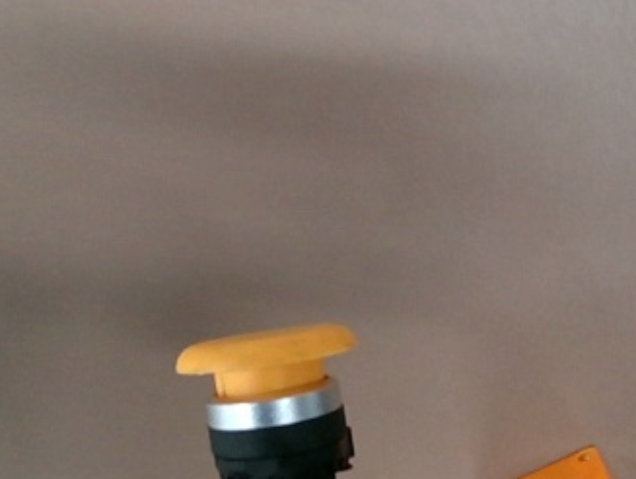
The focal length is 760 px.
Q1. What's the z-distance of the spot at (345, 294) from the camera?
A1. 37.5 centimetres

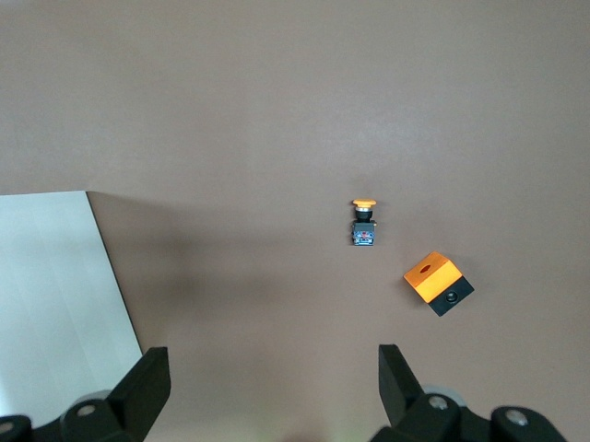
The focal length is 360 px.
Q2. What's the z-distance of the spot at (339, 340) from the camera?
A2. 66.1 centimetres

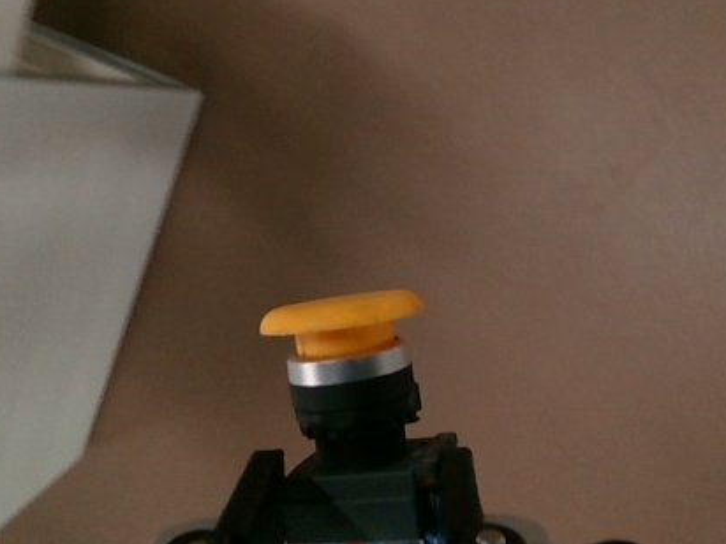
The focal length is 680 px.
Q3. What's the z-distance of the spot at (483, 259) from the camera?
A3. 53.9 centimetres

